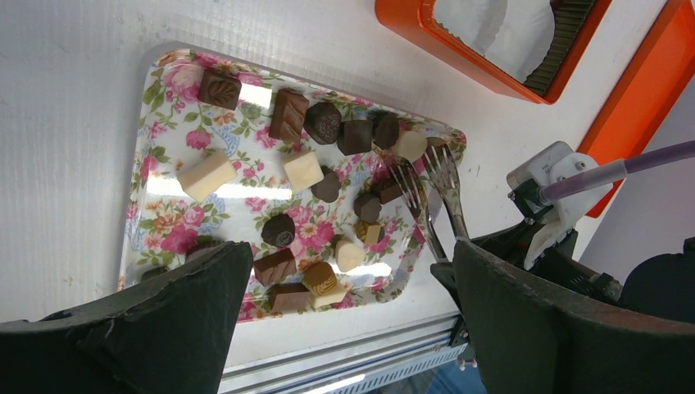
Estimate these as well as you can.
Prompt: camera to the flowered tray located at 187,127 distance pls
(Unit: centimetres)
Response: 23.6

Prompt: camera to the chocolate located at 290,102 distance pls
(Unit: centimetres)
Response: 25.3

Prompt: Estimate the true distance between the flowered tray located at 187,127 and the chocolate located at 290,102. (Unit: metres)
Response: 0.071

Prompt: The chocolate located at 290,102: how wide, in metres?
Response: 0.023

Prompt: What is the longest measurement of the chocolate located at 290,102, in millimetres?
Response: 34

